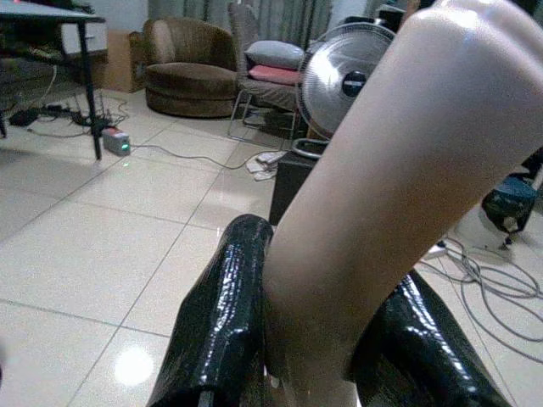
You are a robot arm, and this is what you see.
Input: What's the distance to the point at 14,393 from the camera position? Tell me briefly.
Output: The estimated depth of the point at 14,393 from the camera is 74.0 cm.
Input: What's the distance to the point at 318,125 from the camera position? Tell me briefly.
Output: The estimated depth of the point at 318,125 from the camera is 131.9 cm.
Input: What's the distance to the point at 31,323 from the camera position? Tell me briefly.
Output: The estimated depth of the point at 31,323 from the camera is 87.9 cm.
